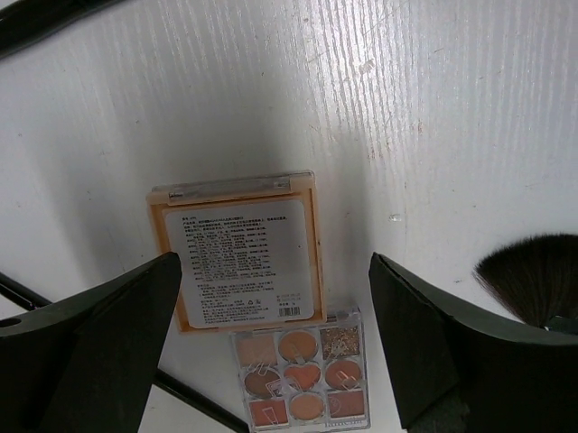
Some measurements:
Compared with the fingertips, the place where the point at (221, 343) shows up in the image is lower.
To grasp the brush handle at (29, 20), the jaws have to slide left.
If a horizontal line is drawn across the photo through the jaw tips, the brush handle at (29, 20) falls above it.
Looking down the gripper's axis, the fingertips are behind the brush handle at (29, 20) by 5.6 cm.
